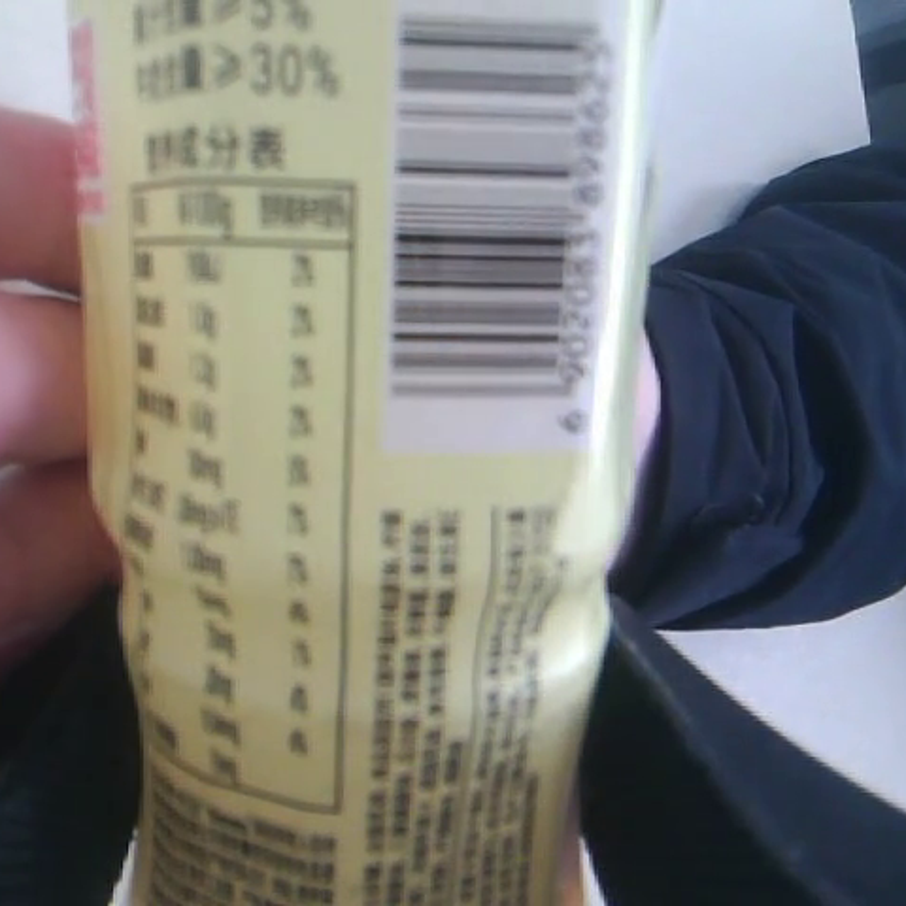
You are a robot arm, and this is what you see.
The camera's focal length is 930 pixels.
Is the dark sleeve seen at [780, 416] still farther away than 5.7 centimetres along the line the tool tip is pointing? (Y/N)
Y
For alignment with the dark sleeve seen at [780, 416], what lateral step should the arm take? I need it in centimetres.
10.9 centimetres right
